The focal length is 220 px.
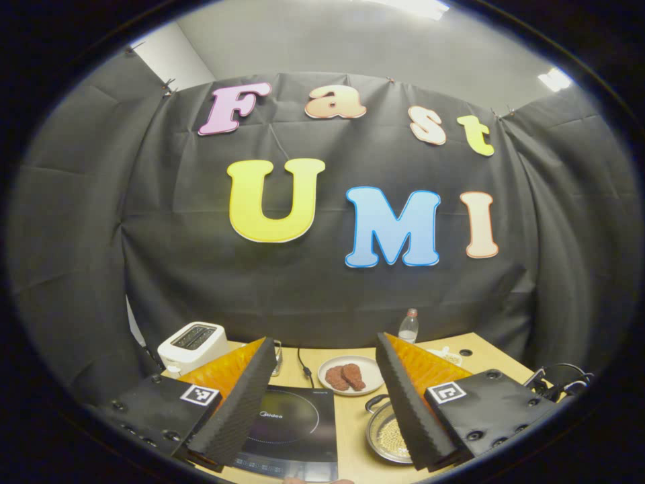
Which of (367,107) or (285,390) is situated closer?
(285,390)

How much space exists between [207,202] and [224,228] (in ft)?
0.42

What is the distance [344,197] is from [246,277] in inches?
17.72

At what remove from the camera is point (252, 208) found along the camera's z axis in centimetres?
67.4

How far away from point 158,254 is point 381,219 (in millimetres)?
837

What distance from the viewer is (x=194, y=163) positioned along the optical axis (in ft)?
2.17

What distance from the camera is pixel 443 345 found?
63.6 cm

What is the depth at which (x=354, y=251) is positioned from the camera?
692 millimetres

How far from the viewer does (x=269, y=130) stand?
2.237 ft

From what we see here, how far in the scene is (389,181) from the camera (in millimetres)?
701

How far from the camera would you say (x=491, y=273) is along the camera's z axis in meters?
0.69

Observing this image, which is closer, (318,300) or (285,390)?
(285,390)

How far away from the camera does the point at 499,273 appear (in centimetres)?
69.7

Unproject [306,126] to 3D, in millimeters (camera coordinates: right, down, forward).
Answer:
(-58, -490, 692)

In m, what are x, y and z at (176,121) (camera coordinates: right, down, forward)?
(-0.668, -0.630, 0.658)

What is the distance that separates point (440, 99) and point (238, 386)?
1.23 m

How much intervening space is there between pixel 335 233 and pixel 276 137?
456 millimetres

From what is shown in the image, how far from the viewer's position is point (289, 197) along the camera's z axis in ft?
2.29

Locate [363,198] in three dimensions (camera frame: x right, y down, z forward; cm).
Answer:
(13.5, -16.1, 68.1)

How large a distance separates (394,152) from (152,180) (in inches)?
38.10
